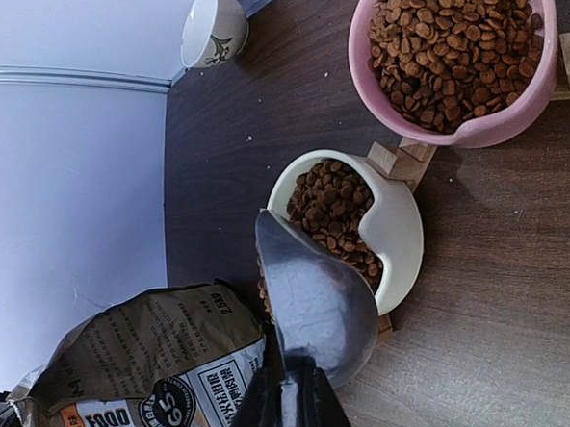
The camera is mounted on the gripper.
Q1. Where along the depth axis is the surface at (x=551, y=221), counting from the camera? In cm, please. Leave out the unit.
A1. 14.3

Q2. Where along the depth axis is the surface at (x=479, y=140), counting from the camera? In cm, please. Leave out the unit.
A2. 13.8

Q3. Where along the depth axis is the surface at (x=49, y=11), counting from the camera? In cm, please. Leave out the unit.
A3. 34.0

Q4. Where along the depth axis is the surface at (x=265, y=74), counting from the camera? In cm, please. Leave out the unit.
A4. 36.2

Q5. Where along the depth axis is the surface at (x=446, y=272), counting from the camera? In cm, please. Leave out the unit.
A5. 20.0

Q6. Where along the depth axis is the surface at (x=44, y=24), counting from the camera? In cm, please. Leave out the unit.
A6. 37.2

